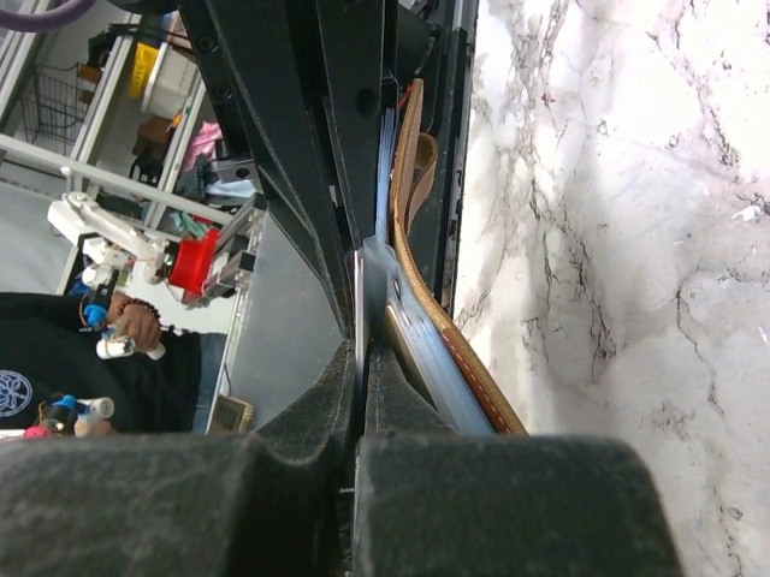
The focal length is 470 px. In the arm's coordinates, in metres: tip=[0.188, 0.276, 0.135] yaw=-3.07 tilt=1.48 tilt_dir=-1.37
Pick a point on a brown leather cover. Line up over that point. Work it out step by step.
Brown leather cover: at (410, 186)
Spot straight below the gripper: (603, 415)
Error right in the image ≈ 0.014 m (measured parallel to the ground, though from here the point appears left of the landing spot)
Error up in the image ≈ 0.065 m
Image right, in the arm's axes = (cos(yaw), sin(yaw)) = (cos(-3.07), sin(-3.07)) = (-0.997, -0.072)
Image up, in the arm's axes = (-sin(yaw), cos(yaw)) = (0.072, -0.997)
Move = error right · image right + error up · image up = 0.014 · (-0.997, -0.072) + 0.065 · (0.072, -0.997) = (-0.009, -0.066) m
Target = tip + move = (0.188, 0.276) + (-0.009, -0.066) = (0.179, 0.210) m
Distance to move = √((-0.009)² + (-0.066)²) = 0.067 m
Lined up to begin with (within 0.02 m)? 0.067 ≥ 0.02, so no
